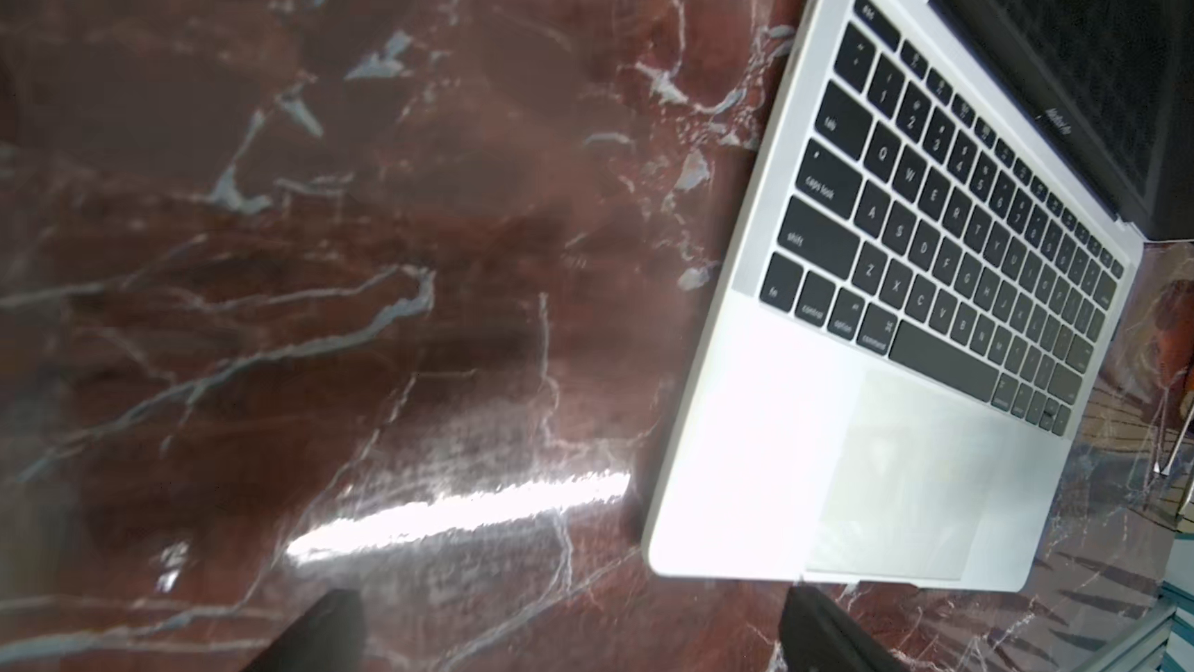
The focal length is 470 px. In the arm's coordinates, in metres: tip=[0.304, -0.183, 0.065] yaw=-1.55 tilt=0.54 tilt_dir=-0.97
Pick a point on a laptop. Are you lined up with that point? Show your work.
Laptop: pixel (999, 119)
Going straight down, the gripper lands at: (497, 495)
Offset right in the image ≈ 0.219 m
Offset up in the image ≈ 0.116 m
Image right, in the arm's axes = (cos(yaw), sin(yaw)) = (cos(-1.55), sin(-1.55)) = (0.021, -1.000)
Image up, in the arm's axes = (-sin(yaw), cos(yaw)) = (1.000, 0.021)
Move = offset right · image right + offset up · image up = 0.219 · (0.021, -1.000) + 0.116 · (1.000, 0.021) = (0.121, -0.217) m
New position = tip + move = (0.304, -0.183) + (0.121, -0.217) = (0.425, -0.400) m
Distance to move = √(0.121² + (-0.217)²) = 0.248 m
Lined up (within 0.02 m)? 0.248 ≥ 0.02, so no
